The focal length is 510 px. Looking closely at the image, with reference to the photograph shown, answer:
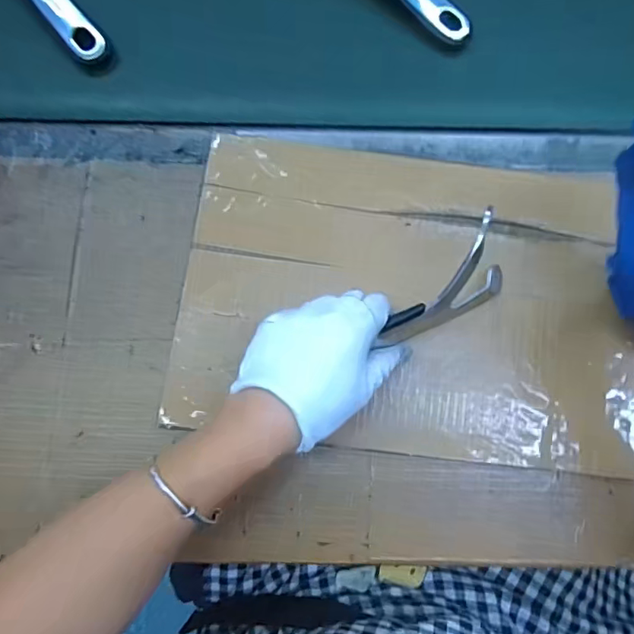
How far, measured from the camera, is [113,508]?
0.311m

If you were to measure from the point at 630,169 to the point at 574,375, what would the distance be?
0.540 feet

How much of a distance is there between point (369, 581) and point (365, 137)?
37.5 cm

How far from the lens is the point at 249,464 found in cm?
31.8

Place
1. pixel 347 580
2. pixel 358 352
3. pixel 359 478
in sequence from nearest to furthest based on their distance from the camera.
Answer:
pixel 358 352 → pixel 359 478 → pixel 347 580

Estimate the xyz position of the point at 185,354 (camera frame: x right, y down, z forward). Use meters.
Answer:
(-0.101, 0.029, 0.411)

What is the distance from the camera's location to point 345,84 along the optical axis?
49.4 centimetres

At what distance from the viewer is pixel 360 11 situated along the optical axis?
47.4cm

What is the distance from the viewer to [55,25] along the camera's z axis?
1.515ft

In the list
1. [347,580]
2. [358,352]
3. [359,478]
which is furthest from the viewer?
[347,580]

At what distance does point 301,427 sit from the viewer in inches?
12.70

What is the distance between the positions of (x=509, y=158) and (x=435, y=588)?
14.20 inches

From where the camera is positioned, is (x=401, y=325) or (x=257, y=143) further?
(x=257, y=143)

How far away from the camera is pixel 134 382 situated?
405mm

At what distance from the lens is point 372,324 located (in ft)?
1.135

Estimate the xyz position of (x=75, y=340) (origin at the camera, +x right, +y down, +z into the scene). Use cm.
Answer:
(-18.8, 1.9, 42.3)

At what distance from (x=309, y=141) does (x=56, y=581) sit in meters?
0.360

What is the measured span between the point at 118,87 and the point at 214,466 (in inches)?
14.05

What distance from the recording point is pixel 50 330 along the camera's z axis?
1.399 feet

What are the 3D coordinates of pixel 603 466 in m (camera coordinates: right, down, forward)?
(0.217, 0.113, 0.366)

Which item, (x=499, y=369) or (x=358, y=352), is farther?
(x=499, y=369)

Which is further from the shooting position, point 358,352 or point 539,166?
point 539,166

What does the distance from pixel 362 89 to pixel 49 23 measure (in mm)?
273
